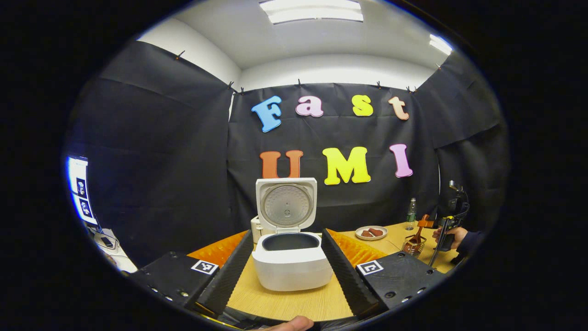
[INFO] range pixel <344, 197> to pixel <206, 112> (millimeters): 1195
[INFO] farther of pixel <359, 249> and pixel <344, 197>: pixel <344, 197>
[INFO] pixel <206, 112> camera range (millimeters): 842
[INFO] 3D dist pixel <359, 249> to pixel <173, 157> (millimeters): 907
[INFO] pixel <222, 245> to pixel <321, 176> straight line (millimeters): 960
